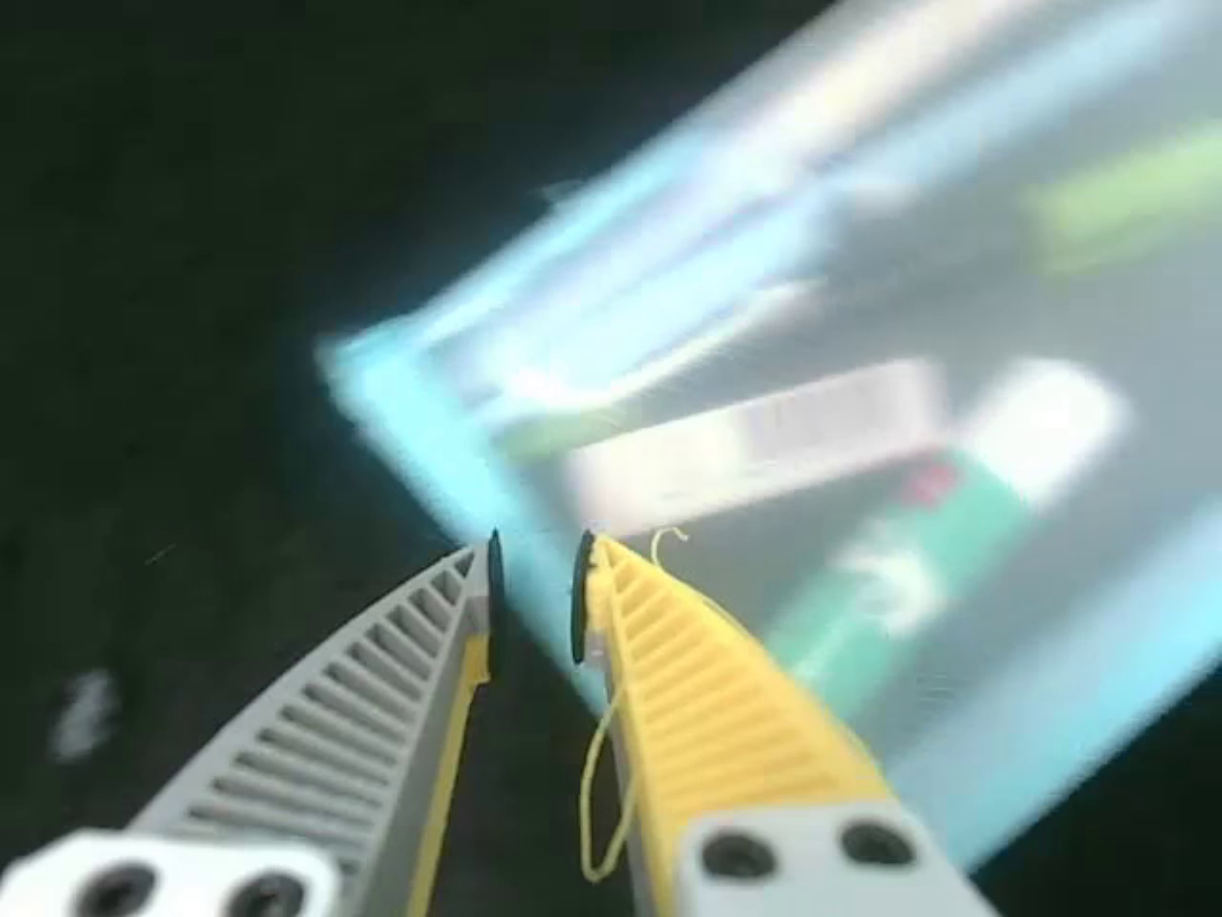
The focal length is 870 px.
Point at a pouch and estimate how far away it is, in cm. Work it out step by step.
Location: (862, 344)
Edge pixels: (709, 97), (1142, 727)
Apparent span = √((1142 - 709)² + (727 - 97)²) = 764 px
Physical span ≈ 13.9 cm
Depth = focal length × physical span / apparent span = 870 × 13.9 / 764 = 15.8 cm
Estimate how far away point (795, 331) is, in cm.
15.6
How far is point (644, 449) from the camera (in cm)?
15.4
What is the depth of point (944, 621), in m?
0.16
